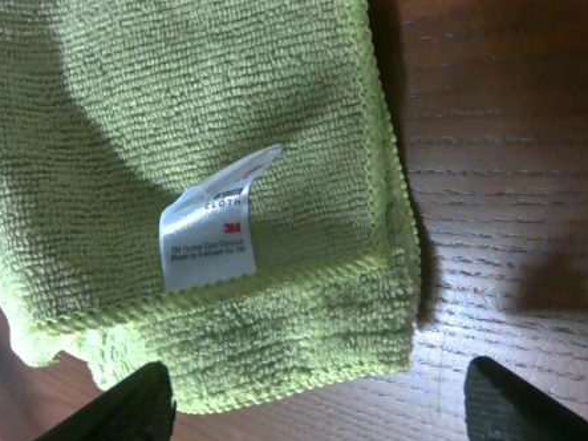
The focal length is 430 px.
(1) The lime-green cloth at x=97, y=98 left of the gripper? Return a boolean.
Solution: True
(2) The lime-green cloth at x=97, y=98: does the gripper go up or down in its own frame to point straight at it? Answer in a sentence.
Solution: To aim directly at the lime-green cloth at x=97, y=98, the end effector must shift, in its own frame, up.
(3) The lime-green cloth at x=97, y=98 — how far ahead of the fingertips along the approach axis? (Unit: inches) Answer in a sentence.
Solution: The approach-axis offset between the TCP and the lime-green cloth at x=97, y=98 is 1.5 inches.
